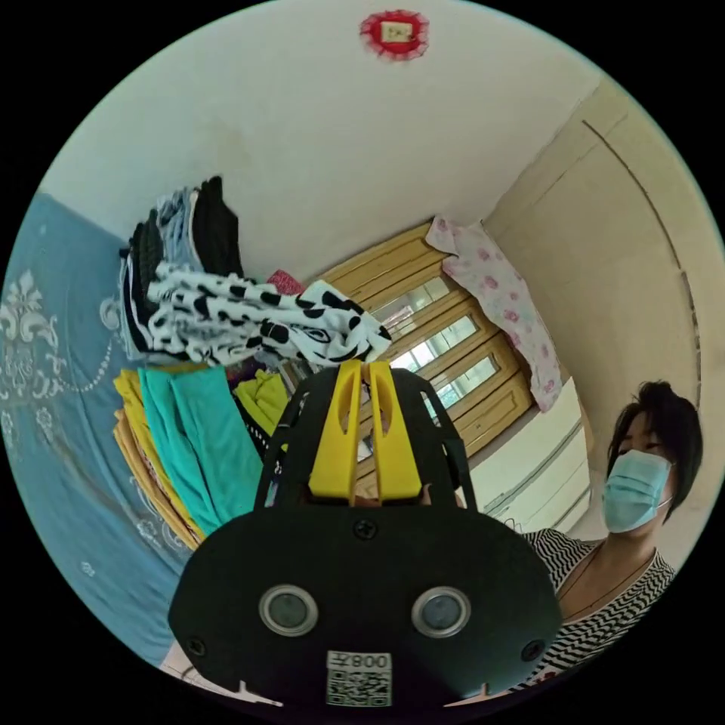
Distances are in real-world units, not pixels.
1. Now find how far the spot at 544,472 is from the spot at 209,400. No need to be exact. Spell it out.
three hundred thirteen centimetres
2. distance from camera to the spot at 540,424? No need to be exact. Spell it out.
one hundred seventy-nine centimetres
3. How far off is the spot at 544,472 from whoever took this picture? No need to be exact. Spell it out.
one hundred eighty-one centimetres
4. How much extra distance from the camera does the spot at 516,420 have compared with the spot at 272,215? No need to be exact. Spell it out.
ninety-eight centimetres
